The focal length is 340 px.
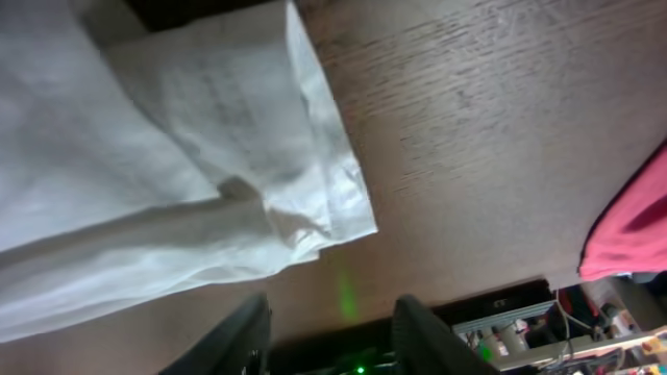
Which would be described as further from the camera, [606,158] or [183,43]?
[606,158]

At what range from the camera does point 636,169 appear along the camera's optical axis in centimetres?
17.5

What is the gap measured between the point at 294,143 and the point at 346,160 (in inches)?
0.90

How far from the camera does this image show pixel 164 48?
0.081m

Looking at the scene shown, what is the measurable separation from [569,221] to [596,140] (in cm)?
9.0

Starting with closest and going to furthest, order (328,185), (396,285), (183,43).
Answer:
(183,43), (328,185), (396,285)

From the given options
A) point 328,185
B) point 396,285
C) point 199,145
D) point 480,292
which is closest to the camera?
point 199,145

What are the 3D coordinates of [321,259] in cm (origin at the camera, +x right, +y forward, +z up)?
(-0.5, 19.5, -4.2)

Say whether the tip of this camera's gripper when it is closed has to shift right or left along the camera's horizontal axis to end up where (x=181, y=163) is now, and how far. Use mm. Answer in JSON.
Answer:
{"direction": "left", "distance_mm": 49}

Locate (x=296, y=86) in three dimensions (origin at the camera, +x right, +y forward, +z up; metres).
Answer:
(-0.010, 0.096, 0.028)

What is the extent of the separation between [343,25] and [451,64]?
0.037 meters

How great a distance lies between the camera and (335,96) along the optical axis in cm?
10.3

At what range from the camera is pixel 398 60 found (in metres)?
0.096

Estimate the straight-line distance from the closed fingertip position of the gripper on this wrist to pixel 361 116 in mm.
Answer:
61

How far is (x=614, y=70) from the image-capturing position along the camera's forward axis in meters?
0.114

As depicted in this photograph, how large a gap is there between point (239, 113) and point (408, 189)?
3.29 inches

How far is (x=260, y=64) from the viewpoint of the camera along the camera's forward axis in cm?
8.9

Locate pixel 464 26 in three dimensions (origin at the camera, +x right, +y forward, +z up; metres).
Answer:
(0.036, 0.091, 0.044)

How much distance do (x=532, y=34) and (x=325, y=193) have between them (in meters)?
0.087

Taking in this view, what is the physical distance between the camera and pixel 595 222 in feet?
0.739

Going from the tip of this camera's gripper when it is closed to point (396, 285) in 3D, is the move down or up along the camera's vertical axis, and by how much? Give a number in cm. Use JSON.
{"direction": "down", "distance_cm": 4.1}

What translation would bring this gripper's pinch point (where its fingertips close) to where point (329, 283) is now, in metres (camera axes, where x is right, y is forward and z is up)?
(0.000, 0.134, -0.031)

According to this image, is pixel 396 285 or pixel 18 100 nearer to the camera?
pixel 18 100

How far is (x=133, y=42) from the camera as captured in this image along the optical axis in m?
0.079

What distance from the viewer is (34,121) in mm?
91

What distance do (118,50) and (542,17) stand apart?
11.2 cm

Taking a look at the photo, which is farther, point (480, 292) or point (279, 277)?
point (480, 292)
